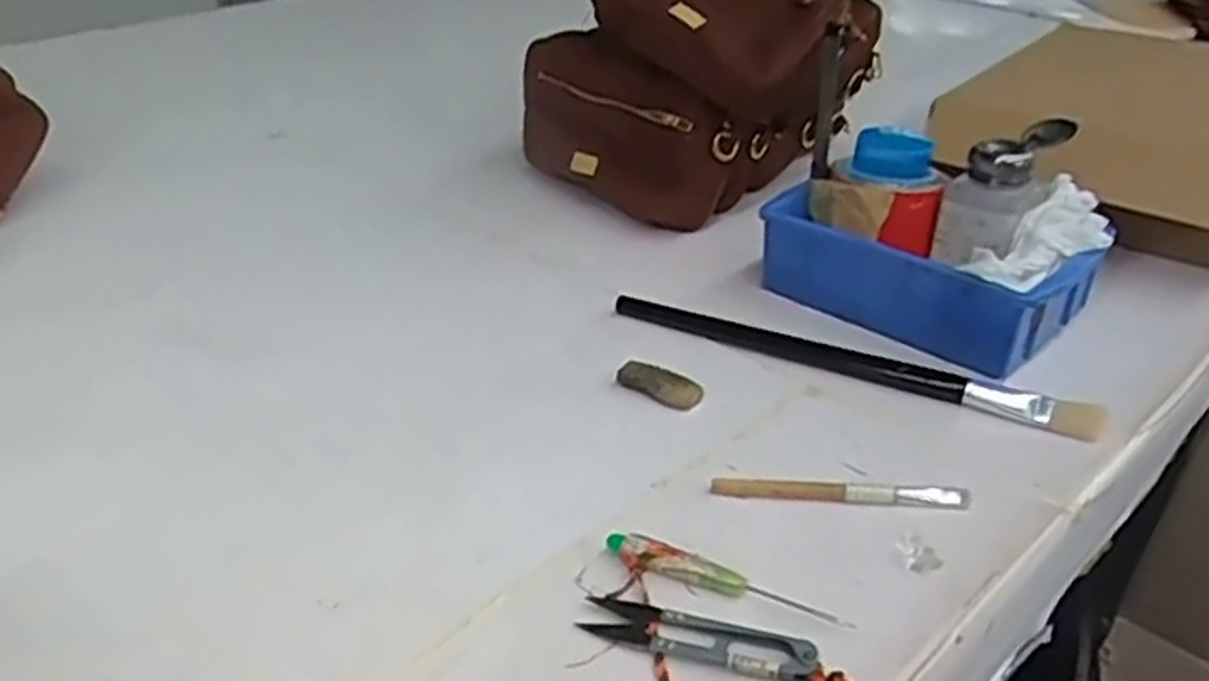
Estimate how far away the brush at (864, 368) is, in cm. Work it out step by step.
Opposite edges: (619, 313), (1104, 427)
Physical span parallel to the image plane ~ 30.3 cm
Apparent span = sqrt((1104 - 619)**2 + (427 - 313)**2) = 498 px
Focal length ~ 970 px
Distance from the camera = focal length * physical span / apparent span = 970 * 30.3 / 498 = 59.0 cm
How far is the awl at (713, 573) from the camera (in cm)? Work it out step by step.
Opposite edges: (608, 550), (848, 622)
Physical span parallel to the image plane ~ 11.4 cm
Apparent span = sqrt((848 - 608)**2 + (622 - 550)**2) = 251 px
Distance from the camera = focal length * physical span / apparent span = 970 * 11.4 / 251 = 44.1 cm
